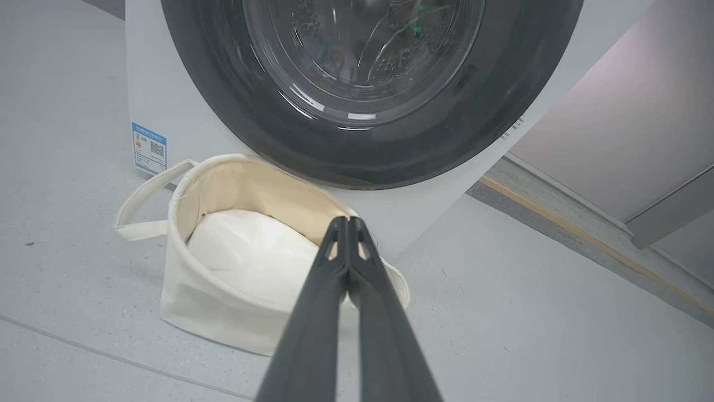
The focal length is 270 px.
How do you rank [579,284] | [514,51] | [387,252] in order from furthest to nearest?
[579,284], [387,252], [514,51]

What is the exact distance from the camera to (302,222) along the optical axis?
1.705 ft

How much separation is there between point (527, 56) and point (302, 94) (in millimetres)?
294

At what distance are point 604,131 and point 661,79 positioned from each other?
303 mm

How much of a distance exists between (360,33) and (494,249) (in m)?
0.93

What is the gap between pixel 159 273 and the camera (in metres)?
0.46

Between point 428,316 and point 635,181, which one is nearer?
point 428,316

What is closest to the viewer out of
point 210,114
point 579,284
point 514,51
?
point 514,51

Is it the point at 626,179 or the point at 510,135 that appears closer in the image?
the point at 510,135

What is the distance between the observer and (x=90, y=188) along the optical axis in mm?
508

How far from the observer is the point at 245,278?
17.25 inches

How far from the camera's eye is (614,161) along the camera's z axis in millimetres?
1452

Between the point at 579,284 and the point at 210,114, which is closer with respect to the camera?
the point at 210,114

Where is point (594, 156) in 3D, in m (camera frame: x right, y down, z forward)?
(1.282, -0.204, 1.447)

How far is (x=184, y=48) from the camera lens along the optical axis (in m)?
0.33

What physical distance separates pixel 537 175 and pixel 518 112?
1.37 metres

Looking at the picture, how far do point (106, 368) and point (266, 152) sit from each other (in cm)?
37.1

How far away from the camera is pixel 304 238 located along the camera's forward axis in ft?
1.75

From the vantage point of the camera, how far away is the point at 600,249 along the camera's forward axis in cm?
138.5

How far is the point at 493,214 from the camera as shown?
120.6 cm

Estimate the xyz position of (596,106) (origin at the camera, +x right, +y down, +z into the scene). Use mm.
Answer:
(1146, -424, 1276)

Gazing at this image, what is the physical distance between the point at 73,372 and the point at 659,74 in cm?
205.8

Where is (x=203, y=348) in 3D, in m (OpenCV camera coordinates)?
(-0.243, 0.243, 0.418)
